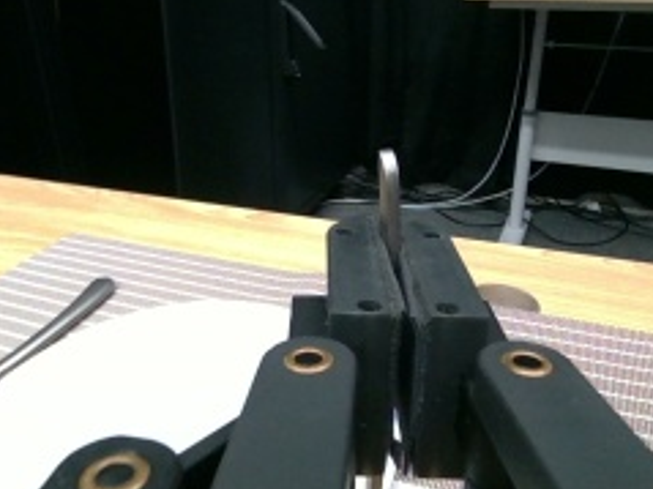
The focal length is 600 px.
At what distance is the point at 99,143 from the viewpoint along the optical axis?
1.53m

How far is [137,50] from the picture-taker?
54.77 inches

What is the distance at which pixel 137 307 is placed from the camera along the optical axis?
39.3 cm

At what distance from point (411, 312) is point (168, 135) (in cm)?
148.4

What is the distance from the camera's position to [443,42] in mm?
1882

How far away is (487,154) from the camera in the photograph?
1969 mm

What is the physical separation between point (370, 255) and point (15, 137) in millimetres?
1599

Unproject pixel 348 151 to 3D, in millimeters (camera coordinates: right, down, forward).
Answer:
(78, -331, 2103)

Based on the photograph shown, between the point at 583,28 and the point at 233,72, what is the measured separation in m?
1.00

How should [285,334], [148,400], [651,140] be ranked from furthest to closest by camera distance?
[651,140] > [285,334] > [148,400]

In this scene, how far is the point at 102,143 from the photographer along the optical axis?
153.3cm

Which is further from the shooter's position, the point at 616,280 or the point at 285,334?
the point at 616,280

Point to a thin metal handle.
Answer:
(386,198)

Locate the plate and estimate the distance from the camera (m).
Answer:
(151, 402), 0.307 m

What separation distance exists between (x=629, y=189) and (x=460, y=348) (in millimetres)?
2091

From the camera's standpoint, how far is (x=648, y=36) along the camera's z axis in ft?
5.27

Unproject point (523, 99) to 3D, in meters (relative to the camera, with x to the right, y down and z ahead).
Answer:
(0.609, -0.449, 1.817)

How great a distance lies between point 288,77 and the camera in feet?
5.05

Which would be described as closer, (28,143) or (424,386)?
(424,386)
